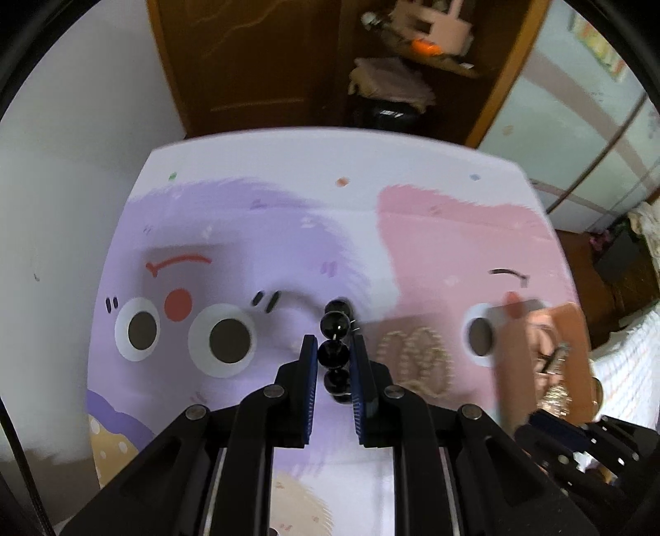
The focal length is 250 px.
[request] Depth estimate for point (349, 482), please.
Options: 26.7 cm | 16.7 cm | 10.5 cm
[reply] 16.7 cm
[request] Work out whether point (367, 494) or point (317, 87) is the more distant one.
Options: point (367, 494) | point (317, 87)
[reply] point (317, 87)
[request] Is distance camera to point (533, 324) smaller than 50 cm?
Options: No | Yes
[reply] Yes
[request] Point (536, 254) is how far from the camera?
Options: 27.6 cm | 17.9 cm
[reply] 27.6 cm
[request] Say the depth of point (227, 293).
Options: 5.6 cm | 11.3 cm | 22.6 cm
[reply] 22.6 cm
[request] What depth would a depth sensor at the camera report for point (460, 194)?
Options: 29.9 cm | 128.3 cm | 48.6 cm | 79.0 cm
[reply] 29.9 cm
[request] What's the as-the-crow-flies distance from point (367, 494) to point (349, 482)?
Options: 9.2 cm | 2.2 cm | 4.5 cm
[reply] 2.2 cm
[request] What is the Euclidean distance between point (460, 194) and point (533, 324)?
Options: 192.5 cm | 41.9 cm | 89.8 cm | 19.5 cm
[reply] 19.5 cm
